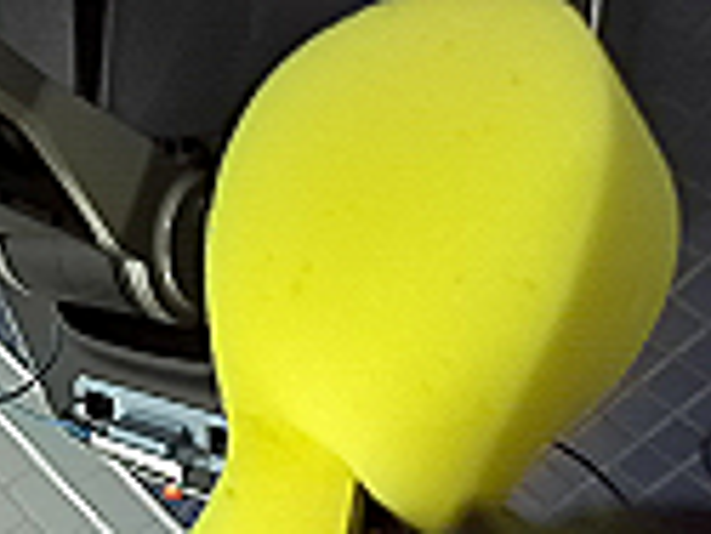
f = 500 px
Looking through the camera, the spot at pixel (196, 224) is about 331 mm away.
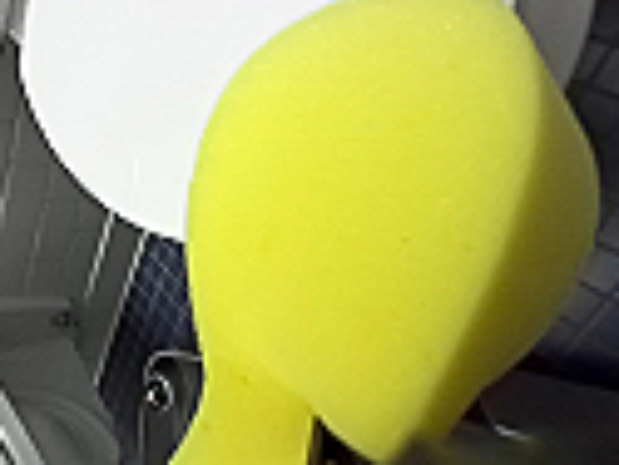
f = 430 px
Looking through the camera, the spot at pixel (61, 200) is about 904 mm away.
